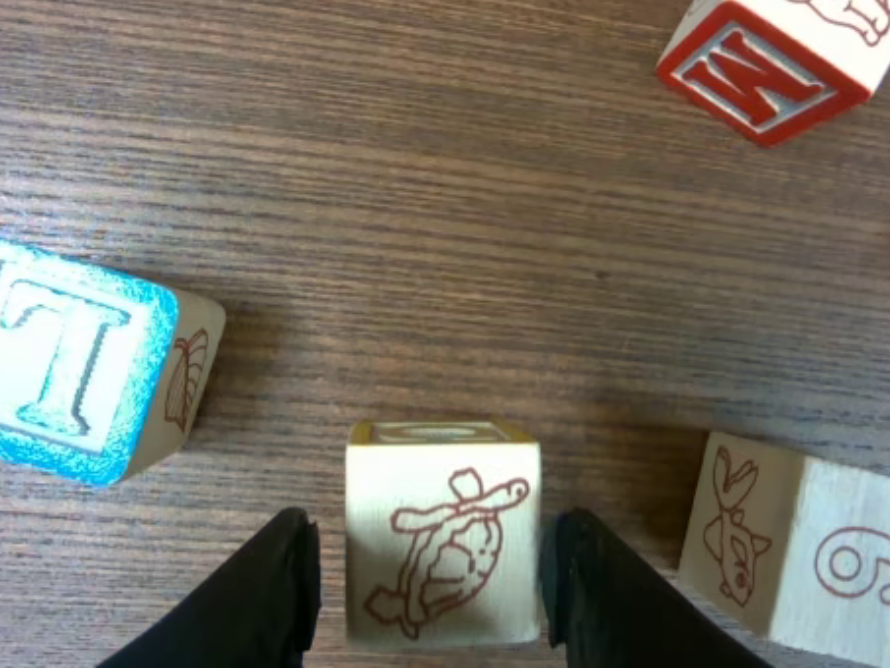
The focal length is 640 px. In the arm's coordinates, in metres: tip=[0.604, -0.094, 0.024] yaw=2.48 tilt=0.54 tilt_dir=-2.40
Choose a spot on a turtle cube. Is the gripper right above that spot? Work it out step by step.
Turtle cube: at (443, 562)
Spot straight below the gripper: (438, 541)
Gap right in the image ≈ 0.000 m
Gap up in the image ≈ -0.002 m
Image right, in the arm's axes = (cos(yaw), sin(yaw)) = (cos(2.48), sin(2.48)) = (-0.789, 0.614)
Image up, in the arm's axes = (-sin(yaw), cos(yaw)) = (-0.614, -0.789)
Move = gap right × image right + gap up × image up = 0.000 × (-0.789, 0.614) + (-0.002) × (-0.614, -0.789) = (0.001, 0.002) m
Goal = tip + move = (0.604, -0.094) + (0.001, 0.002) = (0.605, -0.092) m
Length of the move = √(0.001² + 0.002²) = 0.002 m
Lined up (within 0.02 m)? 0.002 < 0.02, so yes
